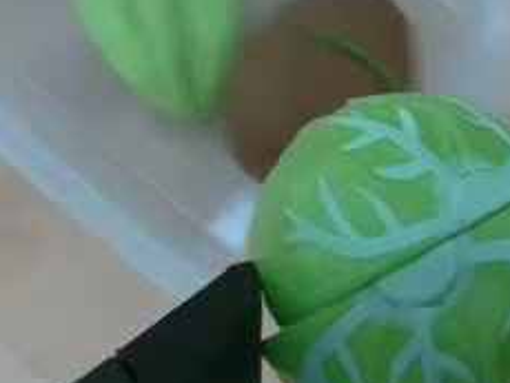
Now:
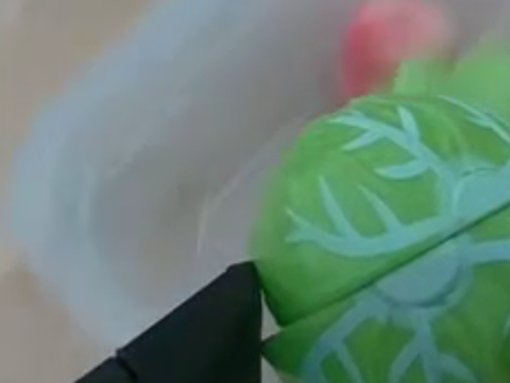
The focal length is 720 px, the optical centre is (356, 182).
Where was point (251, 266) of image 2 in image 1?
on the gripper
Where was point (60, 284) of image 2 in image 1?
out of view
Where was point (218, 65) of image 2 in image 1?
out of view
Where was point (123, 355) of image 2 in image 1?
on the gripper
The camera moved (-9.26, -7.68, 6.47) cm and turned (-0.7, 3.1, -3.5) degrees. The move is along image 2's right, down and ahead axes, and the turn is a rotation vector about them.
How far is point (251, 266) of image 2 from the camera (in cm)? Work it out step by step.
Match in image 1: it moves with the camera, so can't triangulate
Depth: about 10.4 cm
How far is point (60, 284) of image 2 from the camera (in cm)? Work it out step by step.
Match in image 1: out of view, so can't triangulate
Depth: about 16.9 cm
